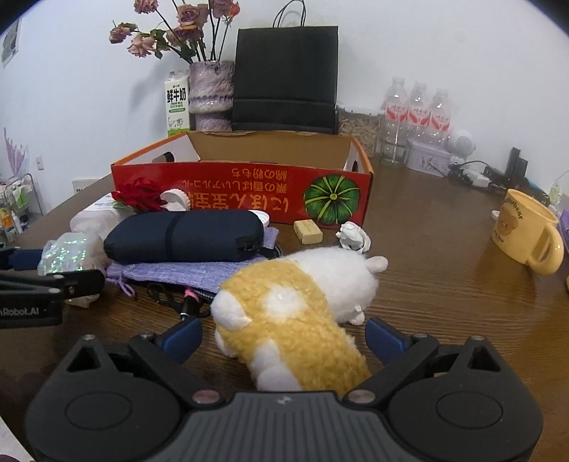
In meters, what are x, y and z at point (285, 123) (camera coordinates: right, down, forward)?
(0.001, -0.319, 0.578)

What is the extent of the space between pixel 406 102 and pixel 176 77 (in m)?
0.625

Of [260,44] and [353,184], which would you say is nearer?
[353,184]

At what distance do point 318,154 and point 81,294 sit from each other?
0.430m

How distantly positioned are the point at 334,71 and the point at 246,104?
0.752ft

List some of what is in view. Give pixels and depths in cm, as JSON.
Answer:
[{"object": "plush toy", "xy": [299, 313], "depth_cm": 12.4}]

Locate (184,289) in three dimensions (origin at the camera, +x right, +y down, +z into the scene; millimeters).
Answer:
(-78, 25, 194)

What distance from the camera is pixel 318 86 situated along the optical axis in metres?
0.508

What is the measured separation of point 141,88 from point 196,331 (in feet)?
3.137

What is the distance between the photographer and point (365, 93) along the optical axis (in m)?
0.581

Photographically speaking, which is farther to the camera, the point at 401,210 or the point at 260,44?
the point at 260,44

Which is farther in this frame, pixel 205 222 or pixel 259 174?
pixel 259 174

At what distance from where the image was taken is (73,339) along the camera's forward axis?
153 mm

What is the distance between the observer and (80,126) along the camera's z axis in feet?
2.653

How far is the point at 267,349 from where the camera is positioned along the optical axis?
115 mm

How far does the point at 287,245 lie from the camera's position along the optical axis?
0.265 meters

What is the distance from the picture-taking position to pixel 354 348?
0.382 ft

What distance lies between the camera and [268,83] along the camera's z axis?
53.0cm
